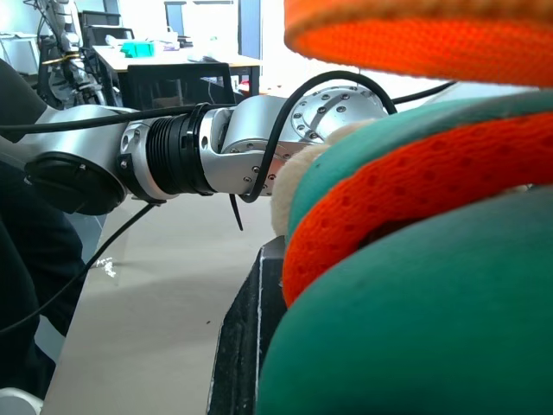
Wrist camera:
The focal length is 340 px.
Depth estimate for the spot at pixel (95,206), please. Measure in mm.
253 mm

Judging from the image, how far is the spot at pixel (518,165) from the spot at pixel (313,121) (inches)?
6.3 in

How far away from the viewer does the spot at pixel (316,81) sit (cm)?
20.4 cm

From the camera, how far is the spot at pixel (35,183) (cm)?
24.1 cm

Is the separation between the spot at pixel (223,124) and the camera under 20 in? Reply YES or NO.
YES

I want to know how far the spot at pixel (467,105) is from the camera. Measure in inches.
2.3 in

